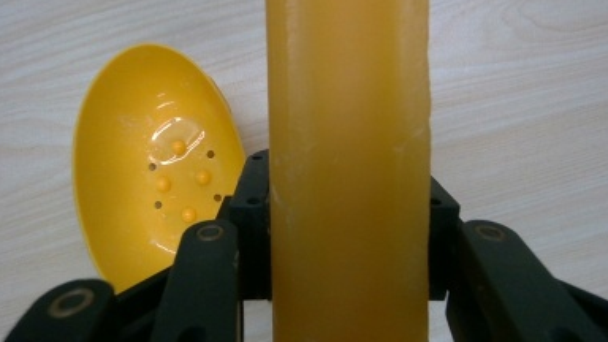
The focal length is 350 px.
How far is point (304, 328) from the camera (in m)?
0.068
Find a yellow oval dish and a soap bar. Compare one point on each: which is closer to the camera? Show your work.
Yellow oval dish: at (159, 154), depth ≈ 18.8 cm
Soap bar: at (345, 7), depth ≈ 6.0 cm
Depths: 6.0 < 18.8
Closer: soap bar
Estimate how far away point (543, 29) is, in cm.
22.4
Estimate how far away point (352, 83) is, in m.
0.062
